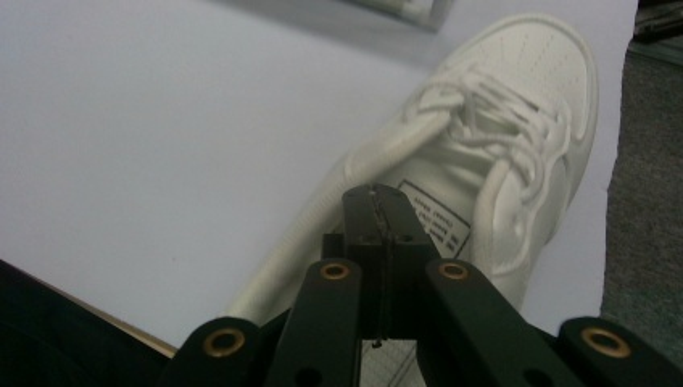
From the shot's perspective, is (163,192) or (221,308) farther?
(163,192)

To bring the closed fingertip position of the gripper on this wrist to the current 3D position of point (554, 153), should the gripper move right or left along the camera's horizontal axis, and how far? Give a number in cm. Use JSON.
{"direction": "right", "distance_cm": 8.4}

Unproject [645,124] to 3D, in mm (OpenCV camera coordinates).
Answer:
(888, -199, 1014)

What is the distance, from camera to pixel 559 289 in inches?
7.76

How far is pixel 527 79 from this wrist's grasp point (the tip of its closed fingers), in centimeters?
11.9

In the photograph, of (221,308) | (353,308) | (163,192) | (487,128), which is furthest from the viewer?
(163,192)

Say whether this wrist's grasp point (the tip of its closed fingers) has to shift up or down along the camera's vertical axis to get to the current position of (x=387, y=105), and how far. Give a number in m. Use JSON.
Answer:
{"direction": "up", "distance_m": 0.068}

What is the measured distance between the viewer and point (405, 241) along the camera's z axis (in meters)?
0.08

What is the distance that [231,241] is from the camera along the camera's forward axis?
211 mm

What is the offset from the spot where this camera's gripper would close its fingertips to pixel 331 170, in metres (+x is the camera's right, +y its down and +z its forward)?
(-0.015, -0.021, 0.116)

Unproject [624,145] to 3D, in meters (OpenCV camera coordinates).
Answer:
(0.808, -0.134, 0.990)

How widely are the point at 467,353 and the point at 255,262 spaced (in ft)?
0.56

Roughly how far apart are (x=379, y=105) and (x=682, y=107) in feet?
4.18

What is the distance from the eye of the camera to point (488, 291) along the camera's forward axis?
0.07m

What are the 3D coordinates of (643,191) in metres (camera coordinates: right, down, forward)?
(0.818, -0.005, 0.938)

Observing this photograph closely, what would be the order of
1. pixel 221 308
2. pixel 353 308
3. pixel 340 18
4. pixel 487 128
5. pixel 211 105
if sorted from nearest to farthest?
pixel 353 308 → pixel 487 128 → pixel 221 308 → pixel 211 105 → pixel 340 18

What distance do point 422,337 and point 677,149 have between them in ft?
4.30

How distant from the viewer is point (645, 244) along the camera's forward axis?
885mm

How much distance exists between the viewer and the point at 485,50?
18.8 centimetres

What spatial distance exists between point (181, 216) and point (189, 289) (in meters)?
0.05

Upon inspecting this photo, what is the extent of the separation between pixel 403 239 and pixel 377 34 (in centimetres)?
23.4

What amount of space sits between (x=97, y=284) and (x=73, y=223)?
0.04 m

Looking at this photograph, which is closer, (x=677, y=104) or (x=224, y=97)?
(x=224, y=97)

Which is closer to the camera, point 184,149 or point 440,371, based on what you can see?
point 440,371

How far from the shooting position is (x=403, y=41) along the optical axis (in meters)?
0.27

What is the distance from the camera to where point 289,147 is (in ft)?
0.77

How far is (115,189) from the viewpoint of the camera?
225mm
